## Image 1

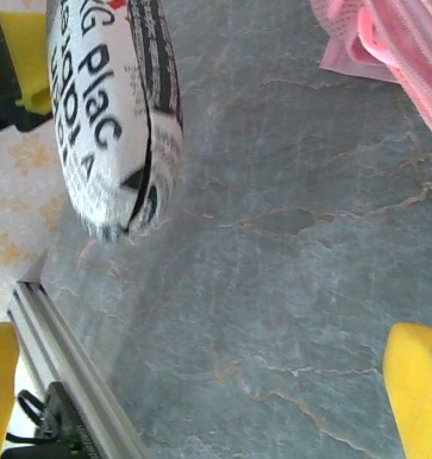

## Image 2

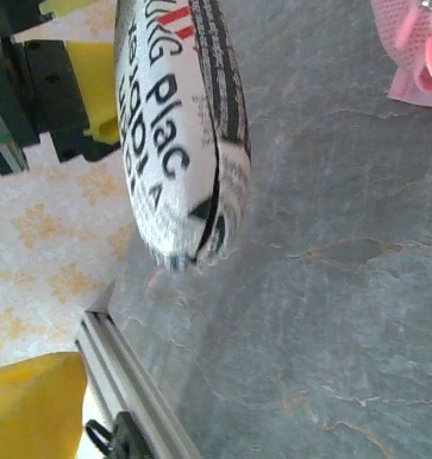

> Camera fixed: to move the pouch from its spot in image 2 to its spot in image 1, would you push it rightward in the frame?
No.
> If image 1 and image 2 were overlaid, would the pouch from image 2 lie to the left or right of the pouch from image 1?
Right.
